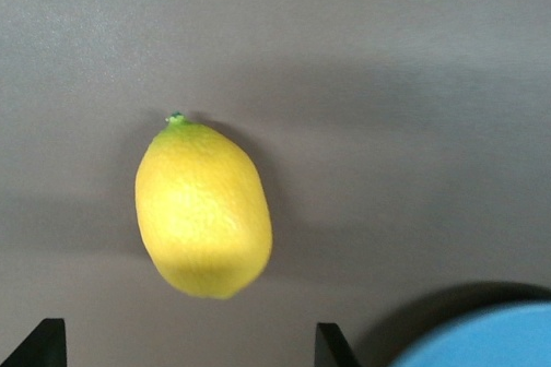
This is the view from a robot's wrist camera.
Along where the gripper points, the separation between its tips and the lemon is two centimetres.
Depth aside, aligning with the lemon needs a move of zero centimetres to the right and five centimetres up.
